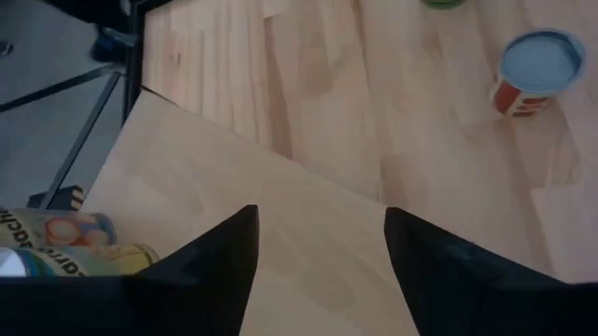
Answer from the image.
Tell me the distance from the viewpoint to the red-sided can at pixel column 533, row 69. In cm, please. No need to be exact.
28 cm

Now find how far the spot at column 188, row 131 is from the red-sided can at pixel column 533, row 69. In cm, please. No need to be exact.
32 cm

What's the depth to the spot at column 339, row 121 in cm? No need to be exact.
39 cm

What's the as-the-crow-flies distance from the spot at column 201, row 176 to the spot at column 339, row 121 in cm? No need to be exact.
20 cm

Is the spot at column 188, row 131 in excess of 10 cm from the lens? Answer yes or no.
yes

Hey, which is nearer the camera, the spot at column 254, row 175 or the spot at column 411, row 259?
the spot at column 411, row 259

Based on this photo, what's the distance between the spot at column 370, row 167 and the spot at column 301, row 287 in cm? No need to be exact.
19 cm

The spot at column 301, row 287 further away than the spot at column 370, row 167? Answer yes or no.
no

